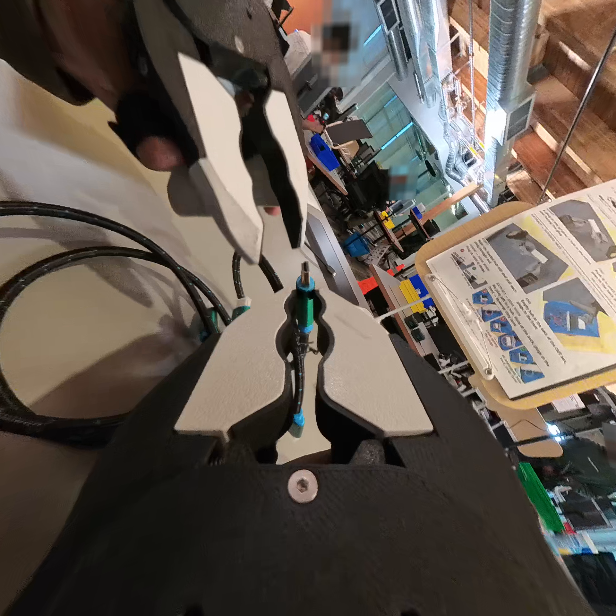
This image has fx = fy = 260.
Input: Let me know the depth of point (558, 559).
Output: 1340 mm.
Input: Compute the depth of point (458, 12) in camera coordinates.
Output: 4210 mm.
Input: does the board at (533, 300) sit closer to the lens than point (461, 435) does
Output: No.
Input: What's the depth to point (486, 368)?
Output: 443 mm.
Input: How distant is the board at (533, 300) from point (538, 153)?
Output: 6049 mm.
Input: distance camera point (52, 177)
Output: 186 mm.
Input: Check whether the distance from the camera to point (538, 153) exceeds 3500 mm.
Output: Yes.
